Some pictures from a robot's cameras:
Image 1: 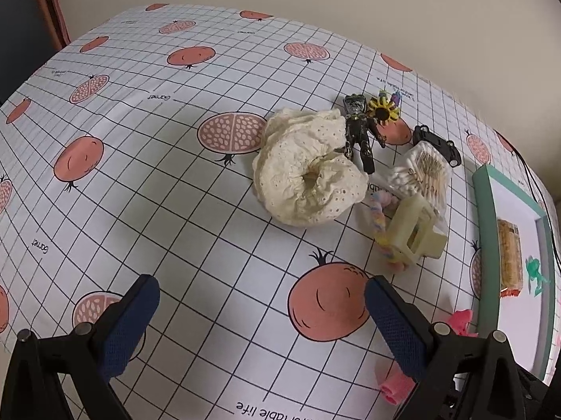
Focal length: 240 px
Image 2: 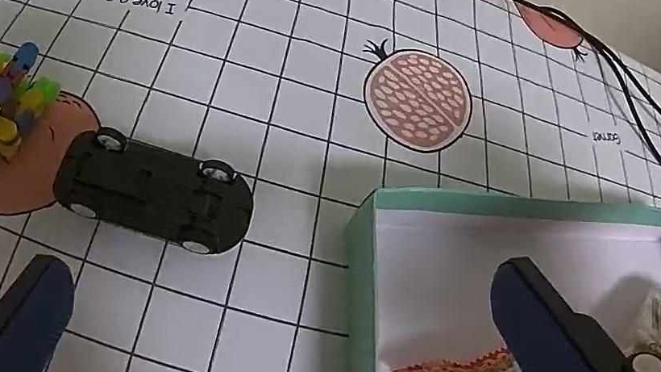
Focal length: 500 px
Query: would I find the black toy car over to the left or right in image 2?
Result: left
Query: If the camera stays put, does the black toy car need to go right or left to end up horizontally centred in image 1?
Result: left
